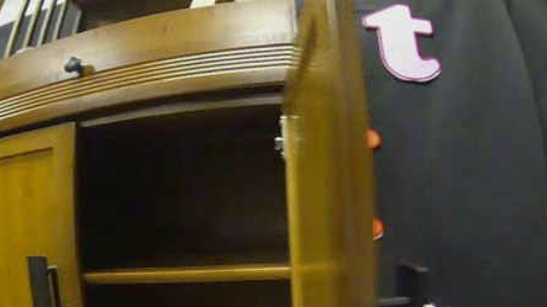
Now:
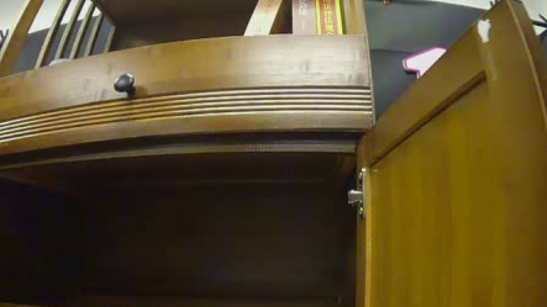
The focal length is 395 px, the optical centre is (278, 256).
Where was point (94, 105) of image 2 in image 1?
[51, 86]
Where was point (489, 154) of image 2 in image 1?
[326, 82]
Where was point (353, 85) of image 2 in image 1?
[279, 44]
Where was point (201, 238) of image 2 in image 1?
[172, 200]
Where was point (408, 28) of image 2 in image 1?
out of view
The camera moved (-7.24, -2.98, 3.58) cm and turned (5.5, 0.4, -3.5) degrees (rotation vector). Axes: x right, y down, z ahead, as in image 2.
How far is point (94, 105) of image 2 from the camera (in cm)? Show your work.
In image 1: (51, 86)
Lens distortion: too large to triangulate
Depth by eye ≈ 43.5 cm
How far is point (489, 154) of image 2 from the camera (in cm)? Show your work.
In image 1: (326, 82)
Lens distortion: too large to triangulate
Depth by eye ≈ 16.8 cm
